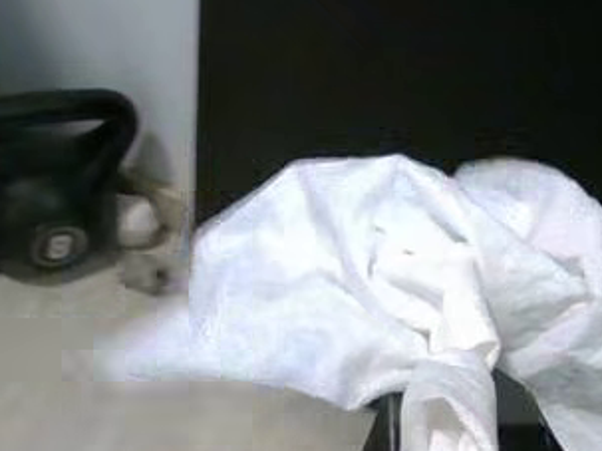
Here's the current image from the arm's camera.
(1) If I drew a straight line from the crumpled white paper towel at <420, 289> to the black kettlebell at <48, 179>, how long would it be?
Solution: 86.6 cm
(2) Point <533, 255> is how far from the camera?
Solution: 11.7 cm
(3) Depth to point <285, 297>, please.
Solution: 11.4 cm
(4) Which of the crumpled white paper towel at <420, 289> and the black kettlebell at <48, 179> is at the greater distance from the camera?
Solution: The black kettlebell
(5) Point <247, 326> is how far from the camera?
Solution: 11.7 cm
(6) What's the depth of point <30, 308> in this frame?
Solution: 97.3 cm
(7) Between point <583, 299> and point <155, 261>, what's closest to the camera?
Solution: Point <583, 299>
